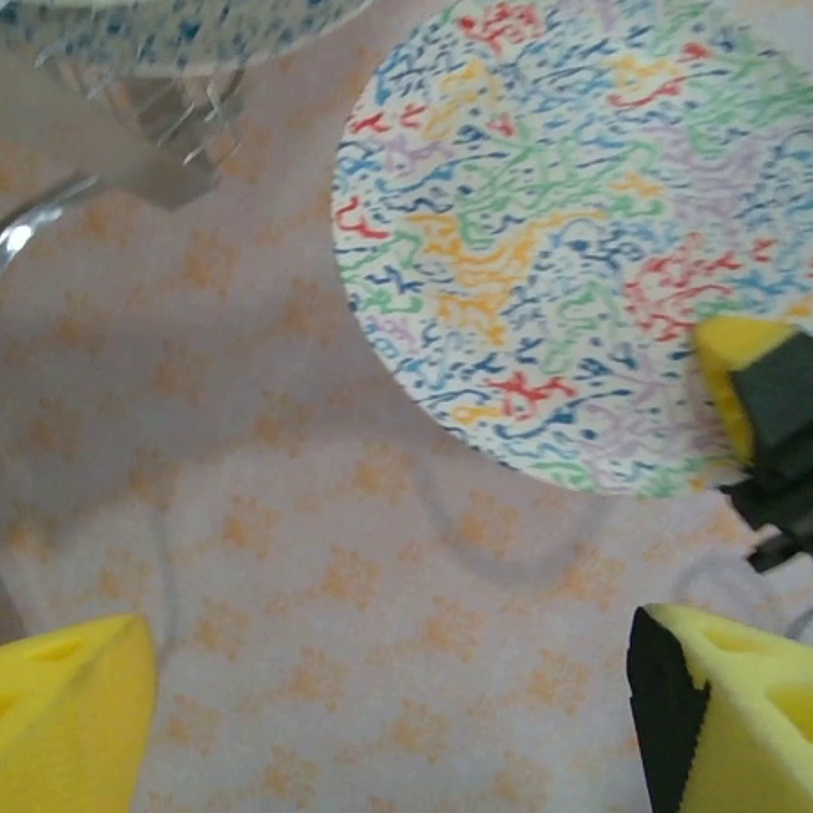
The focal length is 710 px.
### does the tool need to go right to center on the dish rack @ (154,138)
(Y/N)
N

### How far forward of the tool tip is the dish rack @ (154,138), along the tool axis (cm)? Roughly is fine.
27 cm

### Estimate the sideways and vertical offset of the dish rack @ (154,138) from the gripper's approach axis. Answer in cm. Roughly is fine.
Left 11 cm / up 3 cm

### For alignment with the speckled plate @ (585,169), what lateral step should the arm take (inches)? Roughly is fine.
Right 3 in

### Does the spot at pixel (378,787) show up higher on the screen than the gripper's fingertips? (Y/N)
N

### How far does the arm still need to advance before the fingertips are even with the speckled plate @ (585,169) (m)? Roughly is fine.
0.27 m

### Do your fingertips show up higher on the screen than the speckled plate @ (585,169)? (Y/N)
N

